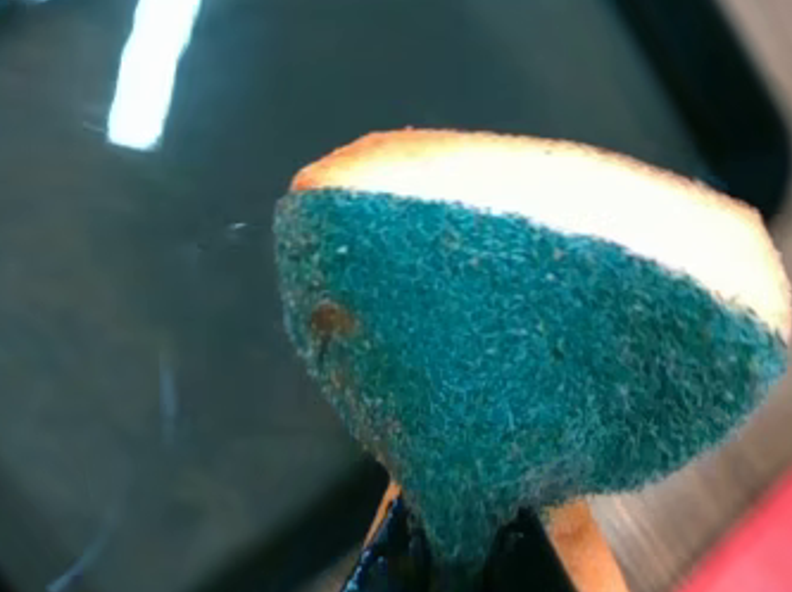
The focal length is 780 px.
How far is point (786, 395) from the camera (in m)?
0.280
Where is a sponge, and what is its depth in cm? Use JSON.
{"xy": [536, 288], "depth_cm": 7.4}
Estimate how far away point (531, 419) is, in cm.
7.6
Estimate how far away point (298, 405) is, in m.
0.234
